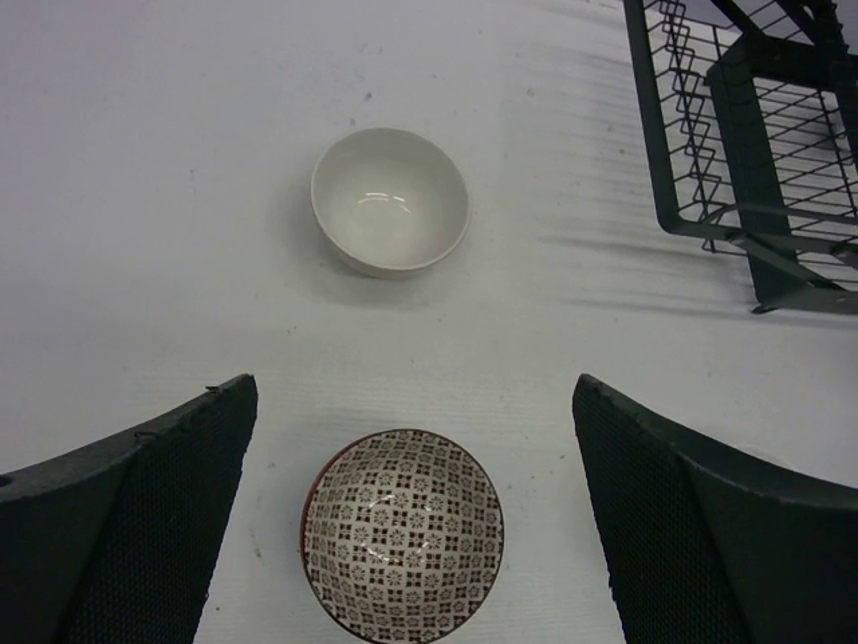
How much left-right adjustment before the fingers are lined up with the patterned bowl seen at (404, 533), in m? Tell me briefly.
Best guess: 0.014 metres to the left.
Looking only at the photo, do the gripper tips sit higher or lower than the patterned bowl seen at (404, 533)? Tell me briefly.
The gripper tips are higher in the photo.
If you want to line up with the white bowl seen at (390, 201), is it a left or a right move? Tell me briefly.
Left, judging by the image.
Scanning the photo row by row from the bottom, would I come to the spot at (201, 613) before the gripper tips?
Yes.
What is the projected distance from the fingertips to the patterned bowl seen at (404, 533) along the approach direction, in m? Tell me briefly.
Around 0.047 metres to go.
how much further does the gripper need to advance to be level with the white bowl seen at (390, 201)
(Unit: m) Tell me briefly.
Around 0.291 metres to go.
